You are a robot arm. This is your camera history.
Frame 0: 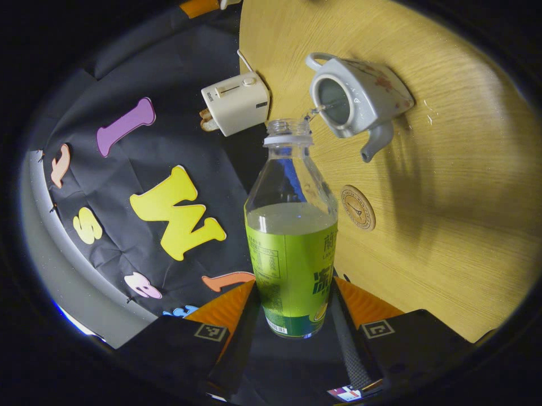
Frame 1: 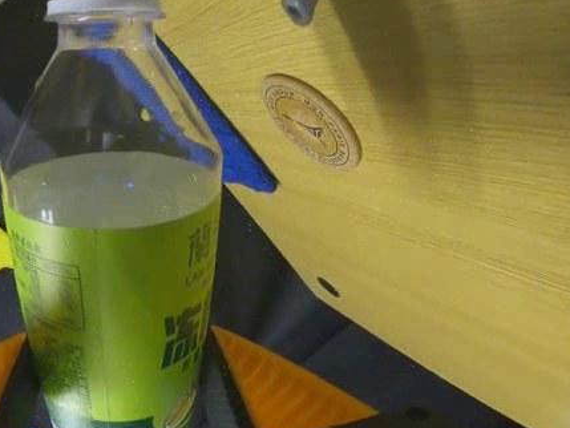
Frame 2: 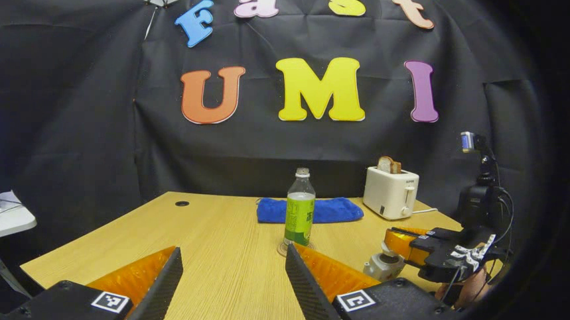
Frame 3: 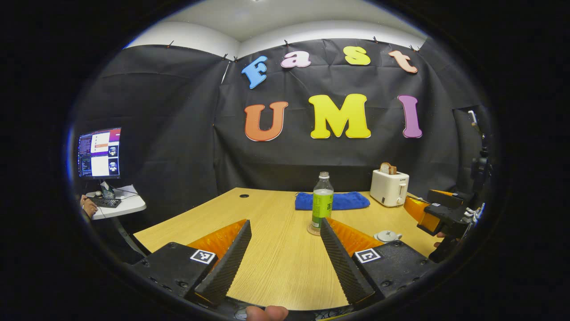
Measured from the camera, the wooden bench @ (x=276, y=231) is 387mm away.
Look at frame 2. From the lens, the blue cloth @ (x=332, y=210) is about 649mm away.
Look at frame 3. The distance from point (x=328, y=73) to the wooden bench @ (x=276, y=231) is 997mm.
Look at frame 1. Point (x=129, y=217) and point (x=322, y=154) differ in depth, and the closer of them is point (x=129, y=217).
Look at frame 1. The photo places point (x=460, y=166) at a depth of 244mm.
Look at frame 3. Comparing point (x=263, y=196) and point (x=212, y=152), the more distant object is point (x=212, y=152).
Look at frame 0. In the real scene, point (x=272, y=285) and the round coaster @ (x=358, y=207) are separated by 261mm, point to point.
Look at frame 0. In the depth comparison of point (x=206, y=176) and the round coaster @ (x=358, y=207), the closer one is the round coaster @ (x=358, y=207).
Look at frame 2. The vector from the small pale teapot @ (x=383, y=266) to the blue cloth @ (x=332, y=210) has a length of 383mm.
